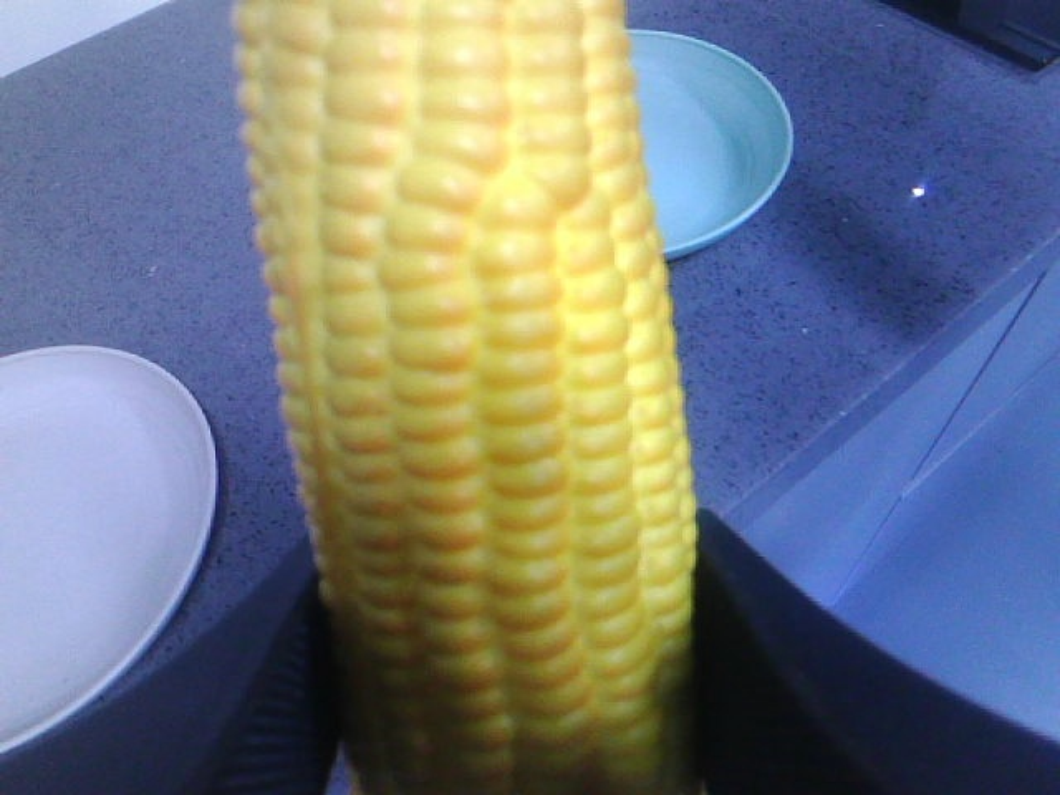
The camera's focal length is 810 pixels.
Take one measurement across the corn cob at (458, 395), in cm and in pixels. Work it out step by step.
Real span ≈ 4.4 cm
Edges: (286, 417), (677, 368)
Span in pixels = √((677 - 286)² + (417 - 368)²) = 394 px
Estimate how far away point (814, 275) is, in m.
0.445
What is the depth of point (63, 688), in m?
0.333
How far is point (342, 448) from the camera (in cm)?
8.5
